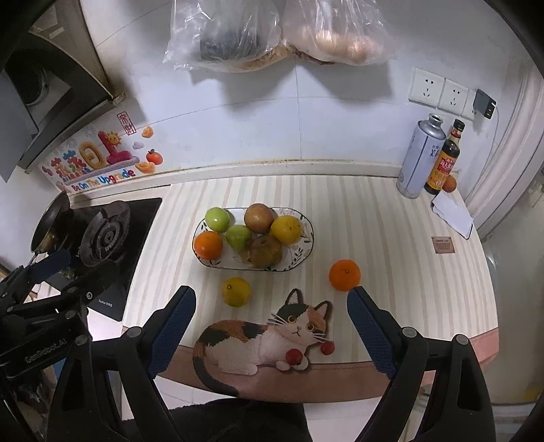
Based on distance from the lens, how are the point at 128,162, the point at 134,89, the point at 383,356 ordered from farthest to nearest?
the point at 128,162
the point at 134,89
the point at 383,356

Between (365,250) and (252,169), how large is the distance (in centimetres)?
37.2

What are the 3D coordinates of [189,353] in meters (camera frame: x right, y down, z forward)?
(-0.168, 0.253, 0.361)

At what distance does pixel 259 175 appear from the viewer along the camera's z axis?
1.963 ft

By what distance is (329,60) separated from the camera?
0.830ft

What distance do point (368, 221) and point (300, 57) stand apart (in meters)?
0.399

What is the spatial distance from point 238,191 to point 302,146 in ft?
0.698

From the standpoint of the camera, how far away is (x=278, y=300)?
406mm

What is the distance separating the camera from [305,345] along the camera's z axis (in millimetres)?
350

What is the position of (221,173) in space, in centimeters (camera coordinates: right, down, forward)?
(-14.6, -17.3, 59.9)

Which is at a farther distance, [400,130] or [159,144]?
[159,144]

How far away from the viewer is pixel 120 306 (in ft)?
1.391

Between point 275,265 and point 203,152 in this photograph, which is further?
point 203,152

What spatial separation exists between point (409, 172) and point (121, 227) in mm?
844

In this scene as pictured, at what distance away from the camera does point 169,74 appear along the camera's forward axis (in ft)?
1.095

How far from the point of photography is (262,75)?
0.352 m

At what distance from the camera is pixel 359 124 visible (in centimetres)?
42.9

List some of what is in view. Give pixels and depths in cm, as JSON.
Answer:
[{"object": "yellow-orange citrus", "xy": [235, 292], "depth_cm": 37.2}, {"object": "orange", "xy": [344, 274], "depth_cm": 36.9}, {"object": "oval patterned plate", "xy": [302, 258], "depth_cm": 41.9}, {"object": "cat-shaped mat", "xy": [262, 337], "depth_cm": 36.9}, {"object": "spray can", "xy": [420, 160], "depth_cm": 39.0}]
